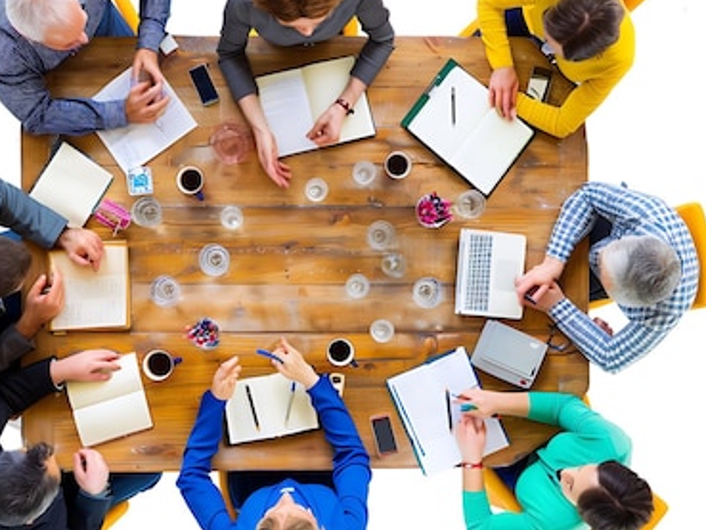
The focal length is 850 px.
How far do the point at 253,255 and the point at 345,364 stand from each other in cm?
42

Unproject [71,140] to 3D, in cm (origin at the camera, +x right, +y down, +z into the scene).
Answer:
(-83, -37, 247)

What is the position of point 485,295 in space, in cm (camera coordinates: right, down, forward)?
(39, 9, 254)

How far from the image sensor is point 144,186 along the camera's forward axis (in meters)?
2.46

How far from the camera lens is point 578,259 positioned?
259 centimetres

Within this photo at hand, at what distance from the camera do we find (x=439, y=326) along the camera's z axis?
2543 mm

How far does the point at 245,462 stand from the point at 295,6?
127cm

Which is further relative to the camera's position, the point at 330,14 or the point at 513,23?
the point at 513,23

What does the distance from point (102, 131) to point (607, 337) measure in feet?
5.20

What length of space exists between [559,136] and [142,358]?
139 centimetres

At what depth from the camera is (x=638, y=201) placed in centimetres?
245

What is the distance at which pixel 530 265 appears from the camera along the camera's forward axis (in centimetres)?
257

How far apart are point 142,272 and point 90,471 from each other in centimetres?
58

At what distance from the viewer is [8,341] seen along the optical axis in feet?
7.67

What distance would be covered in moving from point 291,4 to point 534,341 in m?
1.19

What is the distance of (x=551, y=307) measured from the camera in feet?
8.26

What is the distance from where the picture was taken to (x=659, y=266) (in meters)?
2.23

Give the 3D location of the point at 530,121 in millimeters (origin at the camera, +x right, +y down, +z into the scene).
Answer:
(527, -426, 2571)

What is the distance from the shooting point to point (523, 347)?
2537 millimetres
